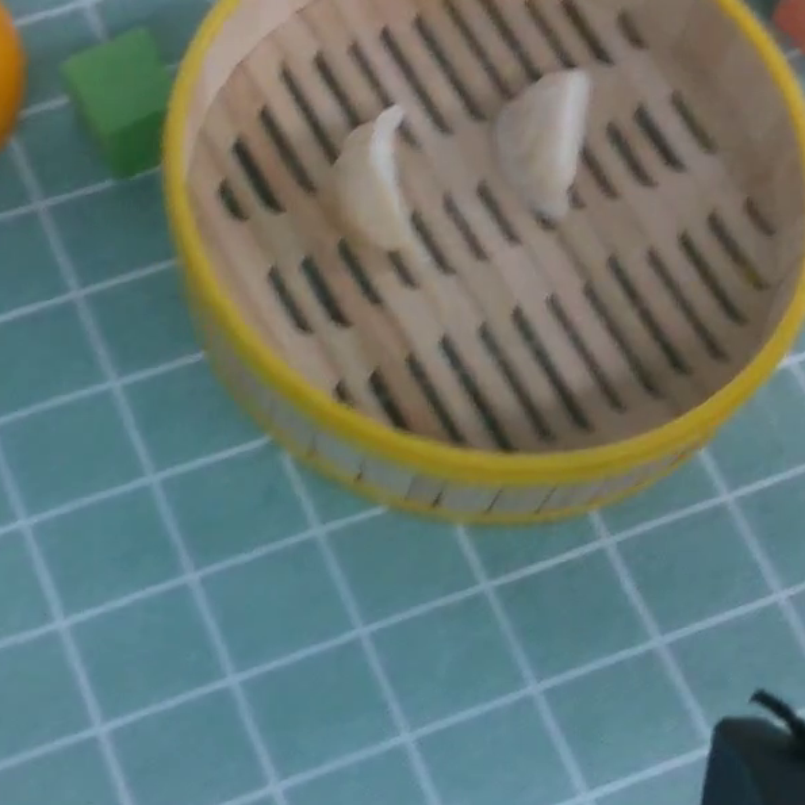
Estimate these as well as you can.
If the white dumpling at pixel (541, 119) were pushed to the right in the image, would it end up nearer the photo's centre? no
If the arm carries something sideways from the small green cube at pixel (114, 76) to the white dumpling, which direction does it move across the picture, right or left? right
